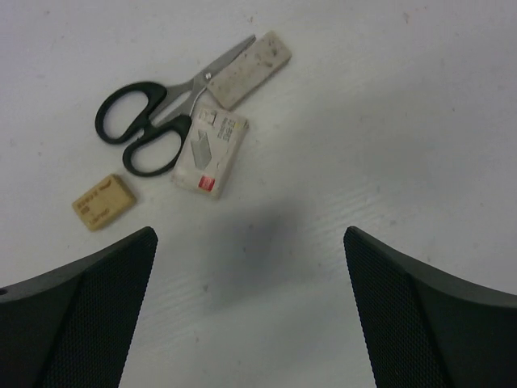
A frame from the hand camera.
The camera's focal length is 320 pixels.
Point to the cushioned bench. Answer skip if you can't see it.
skip
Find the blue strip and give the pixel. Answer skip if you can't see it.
skip
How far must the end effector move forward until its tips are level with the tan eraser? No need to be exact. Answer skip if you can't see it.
45 mm
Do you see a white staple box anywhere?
yes
